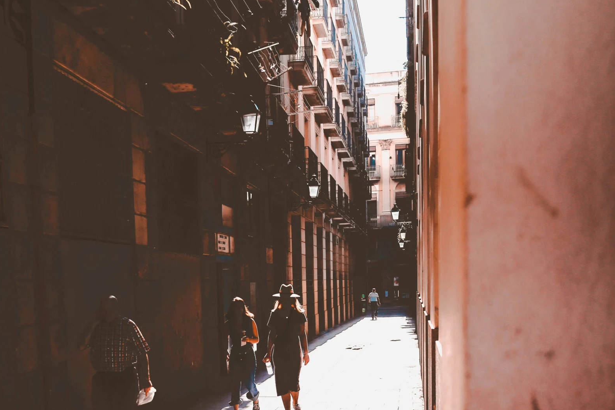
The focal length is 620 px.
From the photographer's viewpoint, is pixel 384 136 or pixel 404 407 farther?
pixel 384 136

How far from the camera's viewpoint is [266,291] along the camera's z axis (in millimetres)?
17009

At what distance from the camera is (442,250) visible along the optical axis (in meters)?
3.16

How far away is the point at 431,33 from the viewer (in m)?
4.78

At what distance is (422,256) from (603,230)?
24.0 ft

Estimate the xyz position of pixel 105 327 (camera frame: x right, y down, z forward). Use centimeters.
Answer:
(-209, 128, 668)

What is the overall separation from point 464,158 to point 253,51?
440 inches

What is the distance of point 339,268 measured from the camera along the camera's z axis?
32.0 metres

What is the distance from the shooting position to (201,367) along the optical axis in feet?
37.9

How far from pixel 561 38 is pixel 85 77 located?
7.52m

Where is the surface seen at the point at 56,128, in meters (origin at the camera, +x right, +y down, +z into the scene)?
(-2.85, -0.87, 7.43)

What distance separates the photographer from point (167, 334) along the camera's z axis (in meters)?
10.2

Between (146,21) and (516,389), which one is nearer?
(516,389)

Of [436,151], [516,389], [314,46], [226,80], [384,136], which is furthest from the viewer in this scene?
[384,136]

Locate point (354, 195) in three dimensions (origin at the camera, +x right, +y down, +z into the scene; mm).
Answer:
(3114, -637, 40951)

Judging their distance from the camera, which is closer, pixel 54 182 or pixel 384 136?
pixel 54 182

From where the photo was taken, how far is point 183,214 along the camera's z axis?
37.4ft

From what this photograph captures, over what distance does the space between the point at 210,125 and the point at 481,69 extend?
1131cm

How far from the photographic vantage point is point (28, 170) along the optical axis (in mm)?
6837

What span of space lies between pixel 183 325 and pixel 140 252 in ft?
6.81

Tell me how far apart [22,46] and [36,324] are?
2.91 meters

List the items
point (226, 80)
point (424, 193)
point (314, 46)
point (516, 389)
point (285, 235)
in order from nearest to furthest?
point (516, 389) < point (424, 193) < point (226, 80) < point (285, 235) < point (314, 46)

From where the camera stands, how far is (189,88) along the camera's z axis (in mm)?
10557
